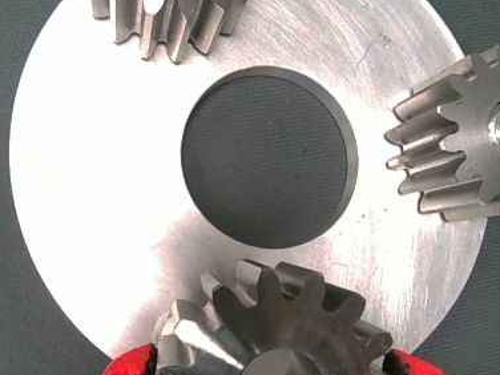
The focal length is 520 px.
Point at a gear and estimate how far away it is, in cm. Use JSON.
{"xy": [487, 129], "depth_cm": 11.9}
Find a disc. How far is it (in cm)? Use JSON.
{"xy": [121, 242], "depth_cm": 12.7}
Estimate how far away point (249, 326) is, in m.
0.085
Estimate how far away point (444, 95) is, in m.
0.122
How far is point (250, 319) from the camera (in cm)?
8.6
